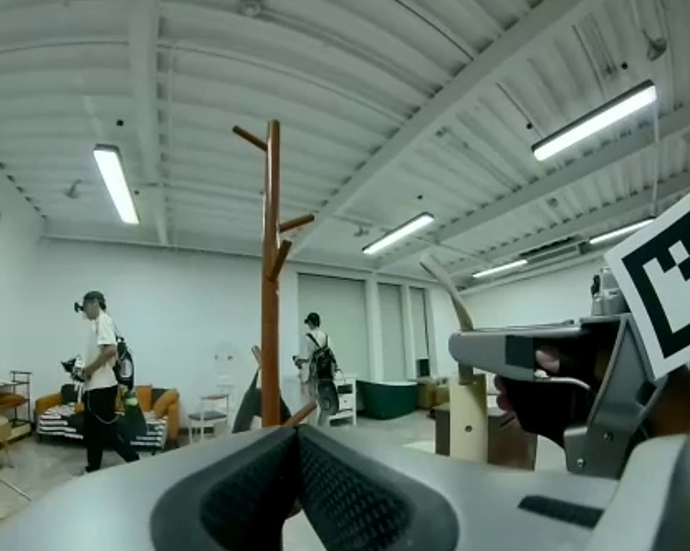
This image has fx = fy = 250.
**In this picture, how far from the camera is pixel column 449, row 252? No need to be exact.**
6.6m.

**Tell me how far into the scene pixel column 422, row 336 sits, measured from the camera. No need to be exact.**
7.5m.

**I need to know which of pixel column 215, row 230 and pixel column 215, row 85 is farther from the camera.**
Pixel column 215, row 230.

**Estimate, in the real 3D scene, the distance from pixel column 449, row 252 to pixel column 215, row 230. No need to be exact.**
5.7m.

